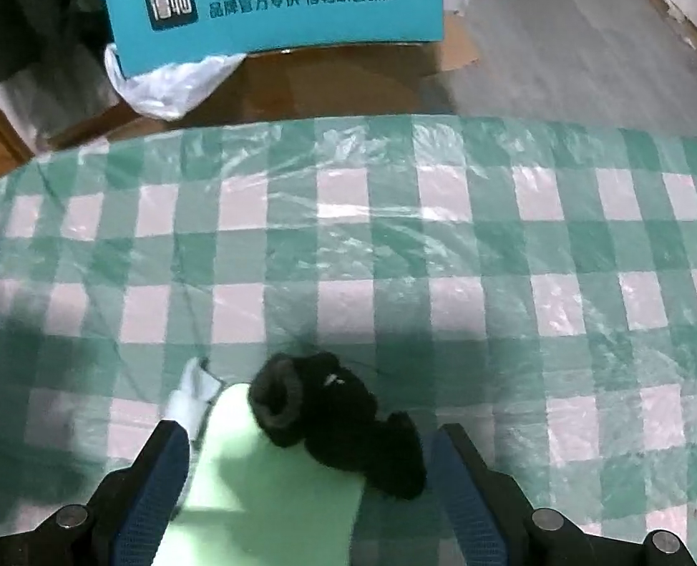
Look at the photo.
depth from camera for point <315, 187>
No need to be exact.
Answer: It's roughly 26 cm from the lens.
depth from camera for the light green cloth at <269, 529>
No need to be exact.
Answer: It's roughly 17 cm from the lens.
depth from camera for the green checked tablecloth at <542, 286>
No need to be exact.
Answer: It's roughly 23 cm from the lens.
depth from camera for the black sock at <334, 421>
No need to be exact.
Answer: It's roughly 18 cm from the lens.
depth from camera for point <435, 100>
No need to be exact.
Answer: It's roughly 81 cm from the lens.
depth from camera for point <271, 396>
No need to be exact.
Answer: It's roughly 18 cm from the lens.
